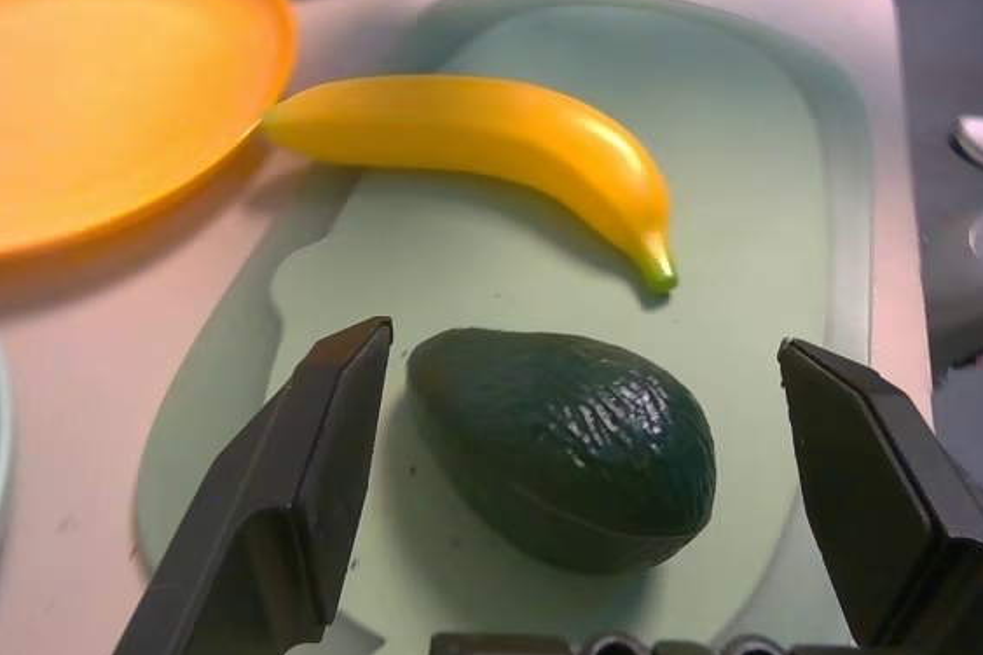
More than 5cm wide: is that true of the avocado @ (564, 444)? True or false?
True.
